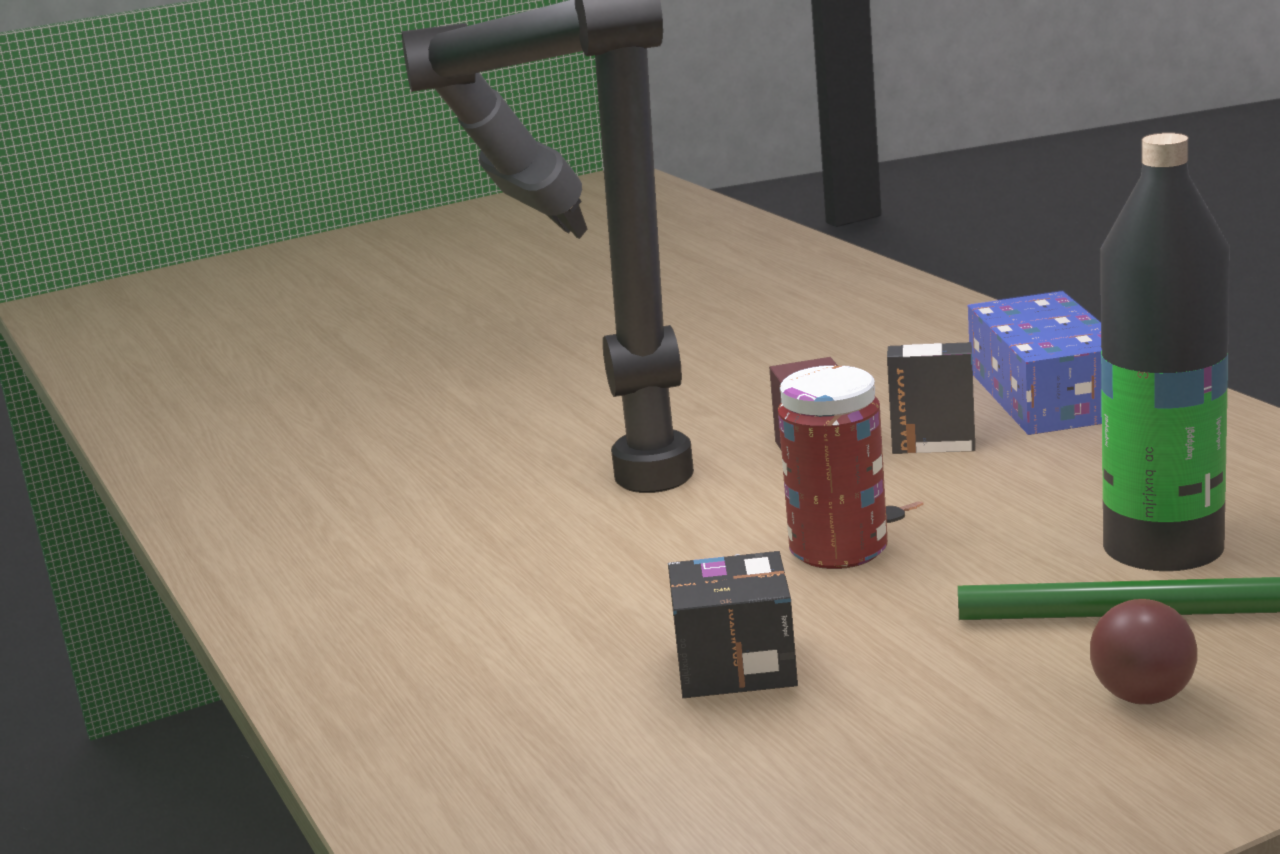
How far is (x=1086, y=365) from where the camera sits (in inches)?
62.38

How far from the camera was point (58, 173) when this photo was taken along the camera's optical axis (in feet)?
7.56

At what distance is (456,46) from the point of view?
5.110 feet

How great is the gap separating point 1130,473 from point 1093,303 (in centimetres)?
255.0

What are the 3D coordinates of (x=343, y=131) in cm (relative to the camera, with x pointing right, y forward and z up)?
(-39.5, 245.4, 39.4)

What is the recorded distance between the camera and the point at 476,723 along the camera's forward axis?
1244 millimetres

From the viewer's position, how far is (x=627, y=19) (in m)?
1.36

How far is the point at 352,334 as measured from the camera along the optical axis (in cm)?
205.7

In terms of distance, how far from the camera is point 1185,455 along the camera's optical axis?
130.9cm

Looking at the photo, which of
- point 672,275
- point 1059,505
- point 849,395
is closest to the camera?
point 849,395

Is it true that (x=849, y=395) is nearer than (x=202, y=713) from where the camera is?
Yes

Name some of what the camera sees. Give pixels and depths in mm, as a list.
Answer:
- ball (1143,651): 1145 mm
- jar (833,467): 1364 mm

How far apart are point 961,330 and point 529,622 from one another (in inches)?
26.98

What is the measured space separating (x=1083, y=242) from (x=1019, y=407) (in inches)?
105.92

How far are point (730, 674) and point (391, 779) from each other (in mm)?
235

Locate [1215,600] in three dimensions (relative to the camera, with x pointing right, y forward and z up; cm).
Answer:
(39.5, 126.4, -11.9)

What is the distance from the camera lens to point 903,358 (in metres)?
1.56

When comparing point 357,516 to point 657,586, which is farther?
point 357,516
